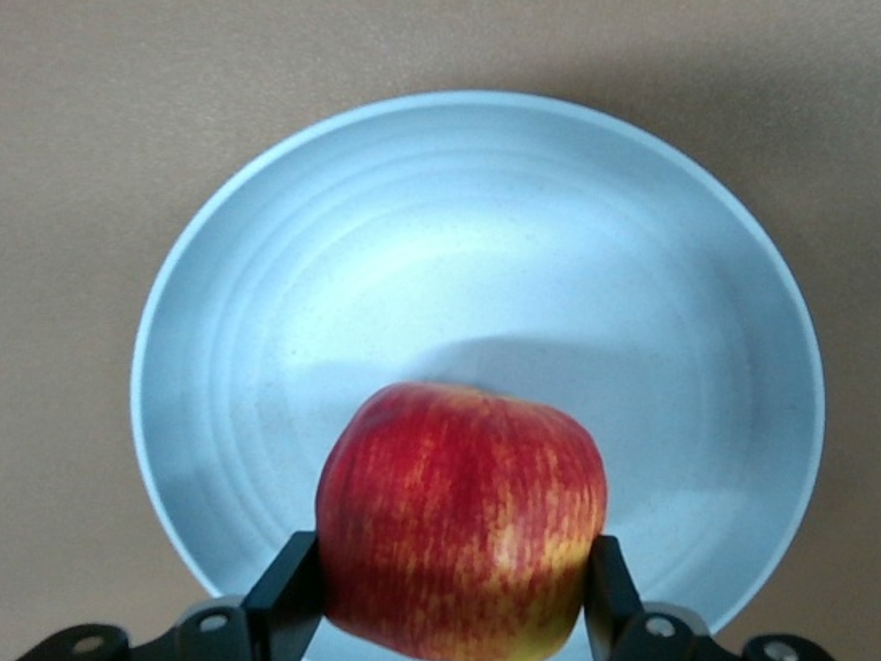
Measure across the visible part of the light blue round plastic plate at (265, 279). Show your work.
Physical span ≈ 18.7 cm
Edge pixels: (140, 328), (820, 376)
Apparent span = √((820 − 140)² + (376 − 328)²) = 682 px
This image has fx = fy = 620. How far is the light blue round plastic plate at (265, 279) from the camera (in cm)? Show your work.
Distance = focal length × physical span ÷ apparent span = 620 × 18.7 ÷ 682 = 17.0 cm
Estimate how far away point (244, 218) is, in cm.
16.8
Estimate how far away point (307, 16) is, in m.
0.165
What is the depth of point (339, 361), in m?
0.194
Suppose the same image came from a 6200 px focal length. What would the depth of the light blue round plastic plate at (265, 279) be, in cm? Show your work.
Distance = focal length × physical span ÷ apparent span = 6200 × 18.7 ÷ 682 = 170.0 cm
